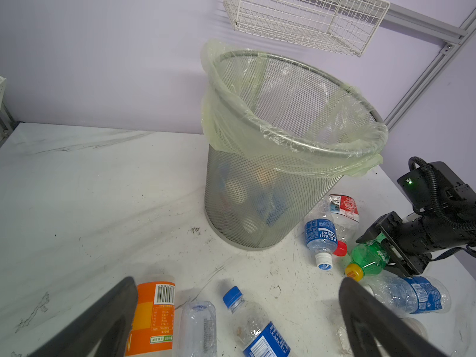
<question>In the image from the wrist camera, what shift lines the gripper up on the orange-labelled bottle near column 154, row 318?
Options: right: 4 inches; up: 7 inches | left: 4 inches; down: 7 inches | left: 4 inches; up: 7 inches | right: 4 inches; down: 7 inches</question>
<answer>left: 4 inches; down: 7 inches</answer>
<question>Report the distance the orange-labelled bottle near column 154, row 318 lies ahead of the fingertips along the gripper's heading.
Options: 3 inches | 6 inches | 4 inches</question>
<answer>4 inches</answer>
